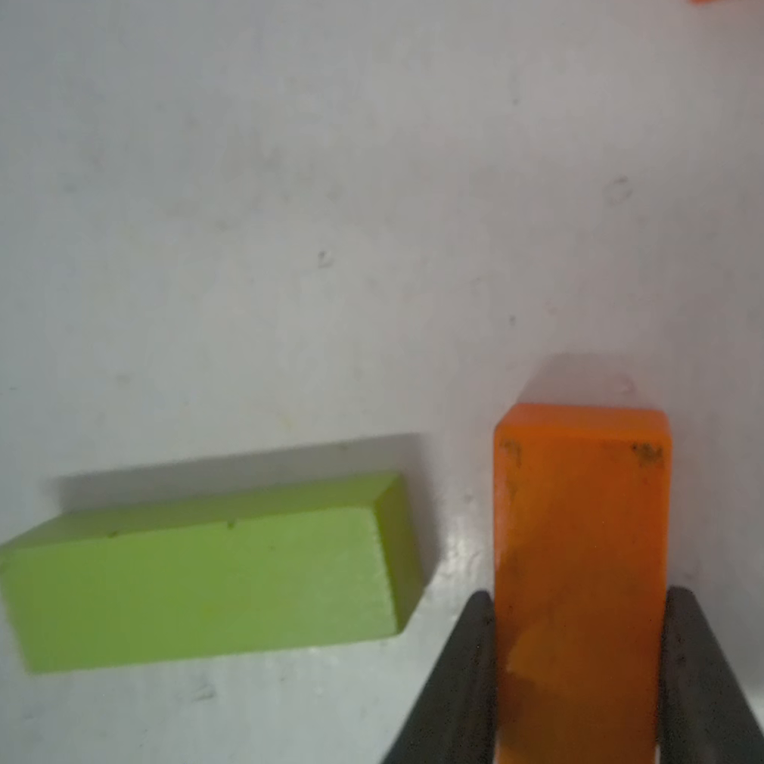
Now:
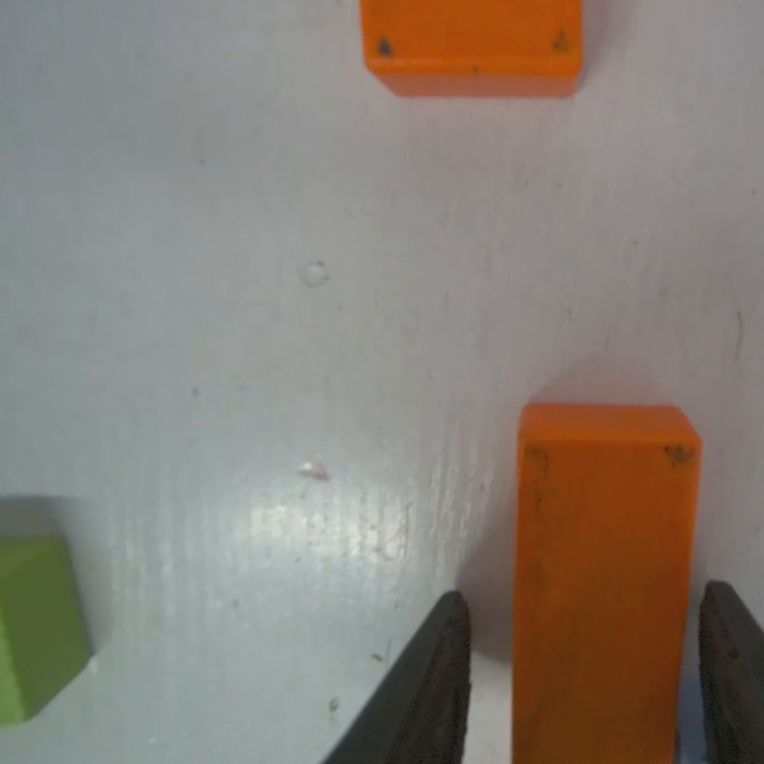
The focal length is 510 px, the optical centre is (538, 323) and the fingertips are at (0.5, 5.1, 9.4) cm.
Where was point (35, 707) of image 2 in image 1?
[403, 621]
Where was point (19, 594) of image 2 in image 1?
[386, 515]
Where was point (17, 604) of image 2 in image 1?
[386, 523]
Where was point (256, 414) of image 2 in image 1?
[567, 336]
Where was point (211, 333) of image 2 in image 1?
[523, 262]
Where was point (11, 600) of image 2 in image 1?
[382, 519]
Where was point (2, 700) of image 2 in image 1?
[381, 612]
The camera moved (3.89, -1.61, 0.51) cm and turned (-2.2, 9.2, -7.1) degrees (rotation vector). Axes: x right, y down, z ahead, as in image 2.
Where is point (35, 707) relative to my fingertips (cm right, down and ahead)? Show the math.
Same point in image 1: (403, 621)
Lens distortion: small
Corrected for the turn = (403, 621) rotated by (2.2, -9.2, 7.1) degrees = (278, 588)
Parallax in x = 278 - 35 = 243 px
Pixels from centre = 278 - 538 = -260 px
Depth = (focal length * move right - pixels from centre * move ahead) / parallax = (510 * 3.89 - (-260) * 0.51) / 243 = (1983.9 - (-132.6)) / 243 = 2116.5 / 243 = 8.7 cm
Right of the camera ≈ -8.7 cm
Down from the camera ≈ 6.1 cm
Offset = (right, down, depth) - fingertips = (-8.7, 6.1, 8.7) - (0.5, 5.1, 9.4) = (-9.2, 1.0, -0.7) cm
Between the fingers? no
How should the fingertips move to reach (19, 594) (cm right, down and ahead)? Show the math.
Same point in image 1: (386, 515)
Lens distortion: small
Corrected for the turn = (386, 515) rotated by (2.2, -9.2, 7.1) degrees = (271, 479)
Parallax in x = 271 - 19 = 252 px
Pixels from centre = 271 - 538 = -267 px
Depth = (focal length * move right - pixels from centre * move ahead) / parallax = (510 * 3.89 - (-267) * 0.51) / 252 = (1983.9 - (-136.17)) / 252 = 2120.07 / 252 = 8.4 cm
Right of the camera ≈ -8.6 cm
Down from the camera ≈ 4.2 cm
Offset = (right, down, depth) - fingertips = (-8.6, 4.2, 8.4) - (0.5, 5.1, 9.4) = (-9.1, -0.9, -1.0) cm
Between the fingers? no
